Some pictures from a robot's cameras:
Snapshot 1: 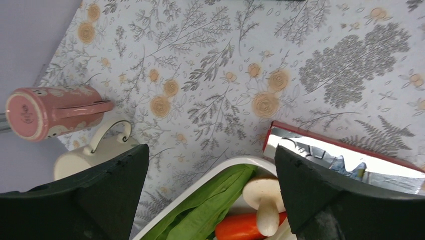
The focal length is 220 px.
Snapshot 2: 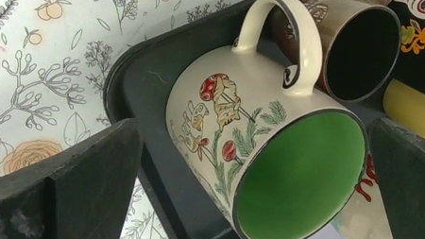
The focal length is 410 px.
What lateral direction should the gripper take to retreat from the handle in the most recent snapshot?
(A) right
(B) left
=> B
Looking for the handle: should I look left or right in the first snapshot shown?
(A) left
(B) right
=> A
